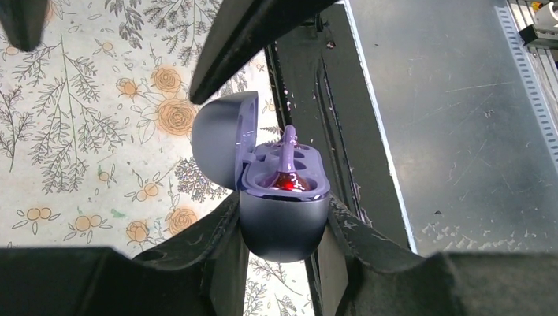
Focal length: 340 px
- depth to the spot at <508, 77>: 56.4 cm.
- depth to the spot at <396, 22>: 49.6 cm.
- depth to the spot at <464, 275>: 3.2 cm.
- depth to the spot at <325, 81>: 42.1 cm.
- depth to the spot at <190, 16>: 38.0 cm.
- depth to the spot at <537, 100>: 57.7 cm.
